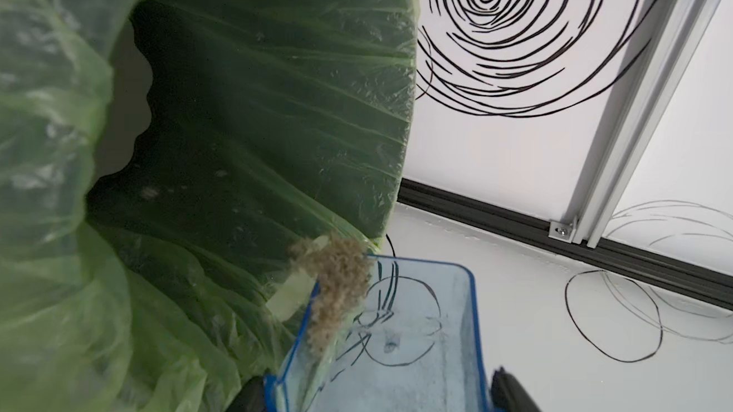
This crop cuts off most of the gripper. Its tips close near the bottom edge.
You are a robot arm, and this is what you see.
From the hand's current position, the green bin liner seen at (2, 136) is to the left.
